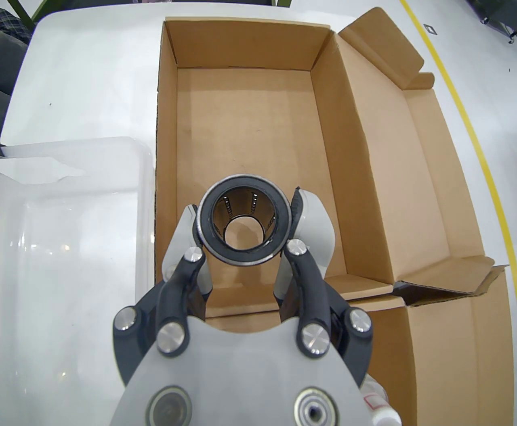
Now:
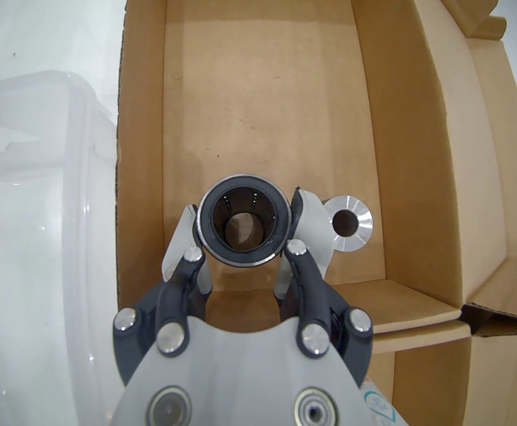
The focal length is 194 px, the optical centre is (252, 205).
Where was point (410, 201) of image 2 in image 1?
[355, 214]
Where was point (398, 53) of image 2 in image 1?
[340, 114]
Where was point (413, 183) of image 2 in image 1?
[355, 201]
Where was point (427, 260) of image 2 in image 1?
[369, 254]
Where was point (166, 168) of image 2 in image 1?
[178, 195]
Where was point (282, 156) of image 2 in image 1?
hidden
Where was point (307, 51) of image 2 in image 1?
[279, 112]
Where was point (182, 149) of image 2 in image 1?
[190, 182]
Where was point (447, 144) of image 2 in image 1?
[370, 174]
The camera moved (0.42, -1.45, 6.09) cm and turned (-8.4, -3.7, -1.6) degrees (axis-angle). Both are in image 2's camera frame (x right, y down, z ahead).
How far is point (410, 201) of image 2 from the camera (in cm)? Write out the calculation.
Same point in image 1: (355, 214)
Lens distortion: too large to triangulate
Depth ≈ 14.9 cm
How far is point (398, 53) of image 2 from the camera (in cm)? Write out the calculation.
Same point in image 1: (340, 114)
Lens distortion: too large to triangulate
Depth ≈ 14.8 cm
